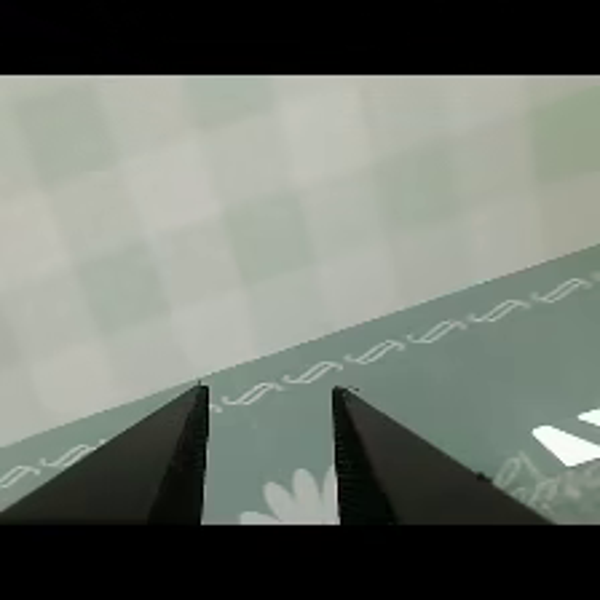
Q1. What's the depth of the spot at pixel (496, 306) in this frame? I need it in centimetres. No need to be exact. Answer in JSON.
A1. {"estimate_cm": 35}

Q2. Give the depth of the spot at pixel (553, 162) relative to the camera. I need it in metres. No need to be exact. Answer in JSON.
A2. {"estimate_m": 0.32}

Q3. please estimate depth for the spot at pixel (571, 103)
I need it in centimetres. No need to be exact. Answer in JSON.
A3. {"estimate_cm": 31}

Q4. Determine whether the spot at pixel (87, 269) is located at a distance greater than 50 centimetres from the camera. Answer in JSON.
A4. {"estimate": false}

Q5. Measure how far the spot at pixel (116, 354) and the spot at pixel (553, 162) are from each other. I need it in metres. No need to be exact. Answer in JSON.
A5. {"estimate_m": 0.24}

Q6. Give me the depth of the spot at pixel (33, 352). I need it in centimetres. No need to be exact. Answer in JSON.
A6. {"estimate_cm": 33}

